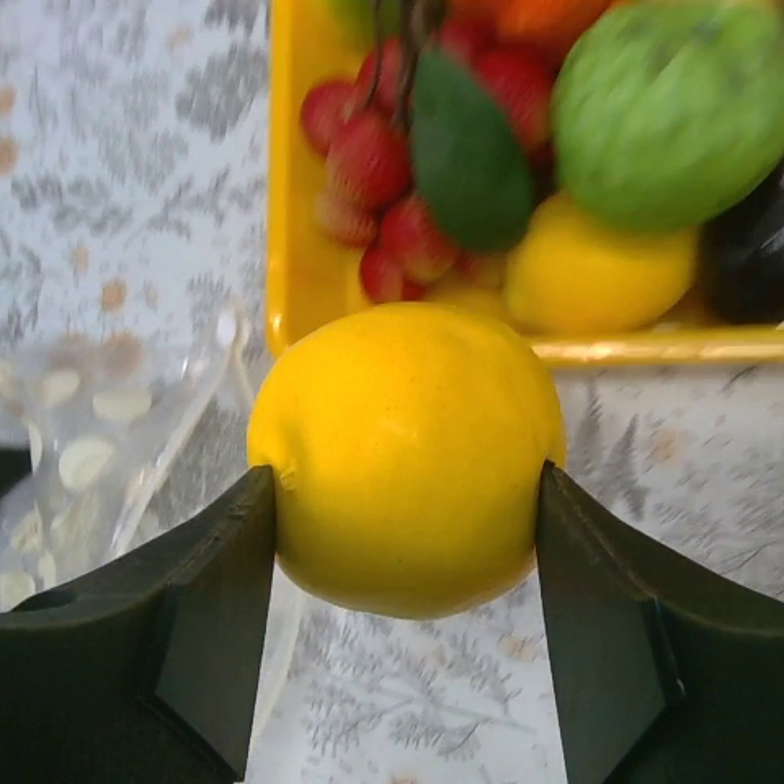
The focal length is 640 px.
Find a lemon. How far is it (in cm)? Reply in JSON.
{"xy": [407, 428], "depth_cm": 13.1}
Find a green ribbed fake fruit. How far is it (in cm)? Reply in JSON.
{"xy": [680, 98], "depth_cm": 17.7}
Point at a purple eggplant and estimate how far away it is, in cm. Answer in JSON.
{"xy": [770, 252], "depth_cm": 22.3}
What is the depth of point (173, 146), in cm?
39.1
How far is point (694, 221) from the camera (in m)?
0.212
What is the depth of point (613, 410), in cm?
30.6
